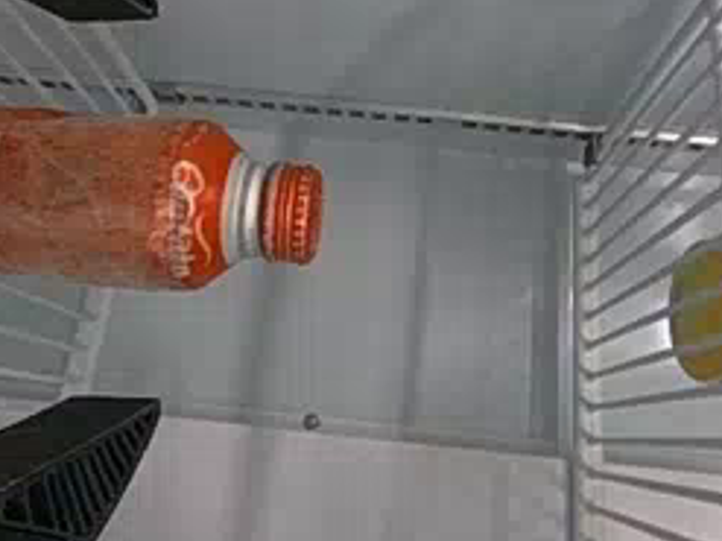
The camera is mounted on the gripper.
I'm wondering how far the orange cap located at (296, 182) is from the bottle located at (103, 200). In mm, please. Answer in JSON.
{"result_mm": 65}

Is the orange cap's width under 10 millimeters? Answer in JSON.
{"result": false}

What's the end-to-end length of the orange cap (mm)? Answer in JSON.
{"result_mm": 35}

